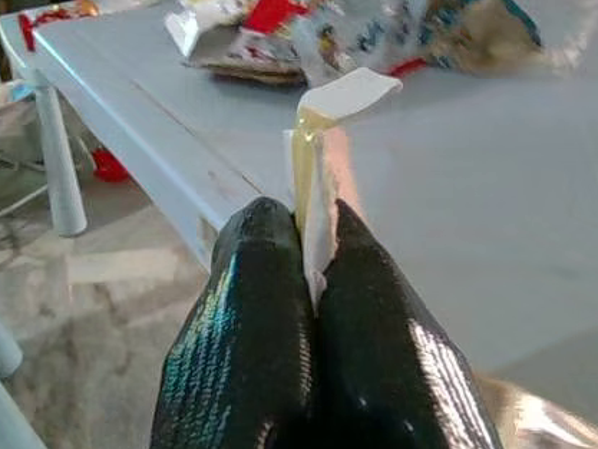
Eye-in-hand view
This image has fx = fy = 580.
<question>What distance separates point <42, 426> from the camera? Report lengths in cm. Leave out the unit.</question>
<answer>102.4</answer>
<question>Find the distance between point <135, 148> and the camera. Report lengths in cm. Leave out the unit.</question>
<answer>36.7</answer>
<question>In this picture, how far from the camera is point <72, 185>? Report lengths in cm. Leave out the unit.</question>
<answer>138.9</answer>
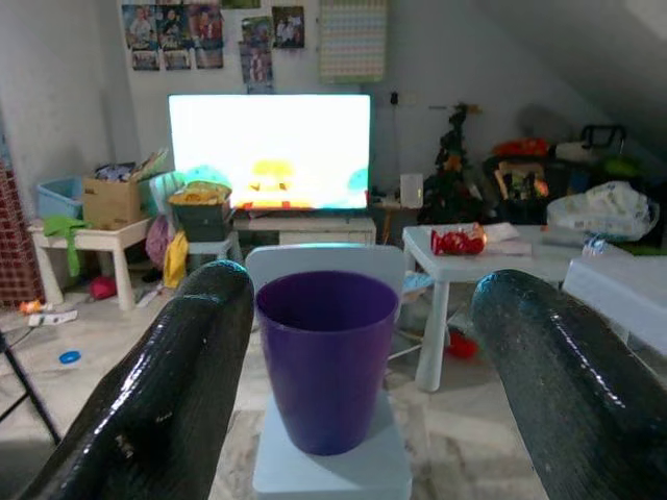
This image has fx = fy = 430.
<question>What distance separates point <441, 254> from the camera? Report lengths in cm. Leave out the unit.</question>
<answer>143.9</answer>
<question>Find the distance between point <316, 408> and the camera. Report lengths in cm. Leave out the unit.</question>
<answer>79.0</answer>
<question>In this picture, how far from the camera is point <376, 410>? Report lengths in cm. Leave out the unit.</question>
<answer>94.0</answer>
